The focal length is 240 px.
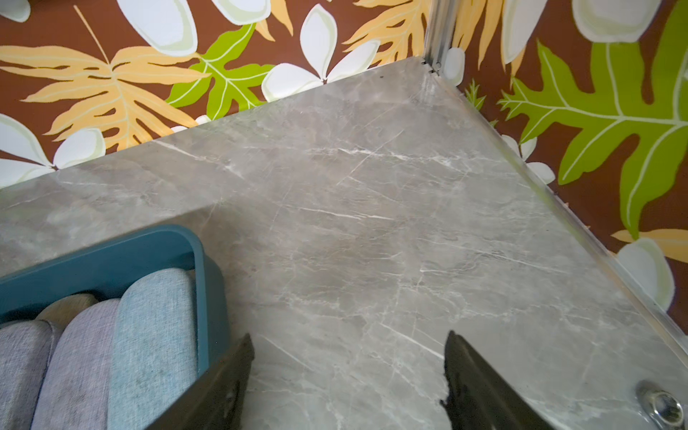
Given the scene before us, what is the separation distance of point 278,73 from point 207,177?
0.214 meters

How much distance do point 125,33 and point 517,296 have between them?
0.569m

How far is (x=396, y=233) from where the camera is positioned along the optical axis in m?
0.292

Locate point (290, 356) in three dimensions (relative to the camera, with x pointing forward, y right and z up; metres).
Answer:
(0.241, -0.052, -0.132)

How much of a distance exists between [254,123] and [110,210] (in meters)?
0.241

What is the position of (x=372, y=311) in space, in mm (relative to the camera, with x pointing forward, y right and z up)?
(253, 31, -95)

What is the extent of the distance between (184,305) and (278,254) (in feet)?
0.360

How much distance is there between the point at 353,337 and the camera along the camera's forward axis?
0.798 feet

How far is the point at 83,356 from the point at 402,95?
477 mm

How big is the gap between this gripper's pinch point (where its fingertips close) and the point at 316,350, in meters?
0.166

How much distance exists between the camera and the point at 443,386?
217mm

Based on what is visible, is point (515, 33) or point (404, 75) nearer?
point (515, 33)

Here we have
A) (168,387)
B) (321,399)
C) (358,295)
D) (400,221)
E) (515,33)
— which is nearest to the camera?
(168,387)

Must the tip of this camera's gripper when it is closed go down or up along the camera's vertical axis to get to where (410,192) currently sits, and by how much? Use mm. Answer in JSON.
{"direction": "up", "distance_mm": 77}

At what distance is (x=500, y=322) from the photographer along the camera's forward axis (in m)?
0.237

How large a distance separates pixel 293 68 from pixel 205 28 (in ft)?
0.456

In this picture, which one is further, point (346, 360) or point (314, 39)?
point (314, 39)

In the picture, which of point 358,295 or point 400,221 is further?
point 400,221

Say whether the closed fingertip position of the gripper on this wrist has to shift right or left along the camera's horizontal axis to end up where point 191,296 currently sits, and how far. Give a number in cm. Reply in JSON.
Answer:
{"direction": "left", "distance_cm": 13.2}

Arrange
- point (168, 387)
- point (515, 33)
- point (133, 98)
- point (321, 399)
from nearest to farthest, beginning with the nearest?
point (168, 387) → point (321, 399) → point (515, 33) → point (133, 98)

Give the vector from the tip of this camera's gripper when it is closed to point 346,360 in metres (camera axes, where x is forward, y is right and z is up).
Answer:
(0.139, 0.003, -0.082)

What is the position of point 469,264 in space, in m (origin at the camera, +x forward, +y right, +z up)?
(0.266, 0.140, -0.051)

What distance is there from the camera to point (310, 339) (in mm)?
246

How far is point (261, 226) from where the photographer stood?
0.315 metres

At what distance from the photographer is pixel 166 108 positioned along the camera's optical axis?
41.6cm

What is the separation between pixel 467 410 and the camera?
2.82 inches

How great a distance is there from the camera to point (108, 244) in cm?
23.7
